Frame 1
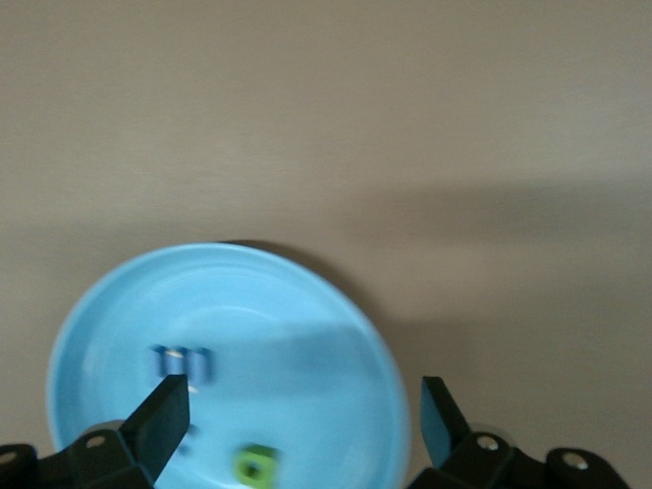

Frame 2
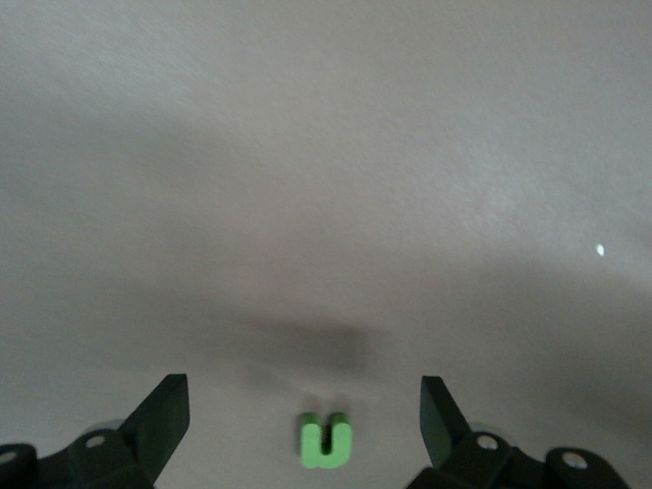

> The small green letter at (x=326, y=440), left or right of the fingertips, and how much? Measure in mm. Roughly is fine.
Right: 9 mm.
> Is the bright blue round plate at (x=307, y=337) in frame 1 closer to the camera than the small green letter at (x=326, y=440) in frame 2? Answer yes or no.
No.
